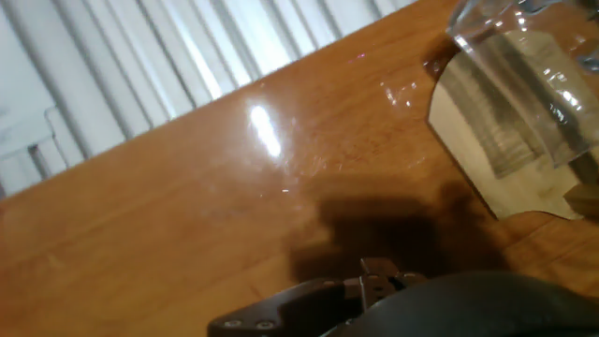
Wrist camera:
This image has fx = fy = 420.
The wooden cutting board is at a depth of 41.4 cm.
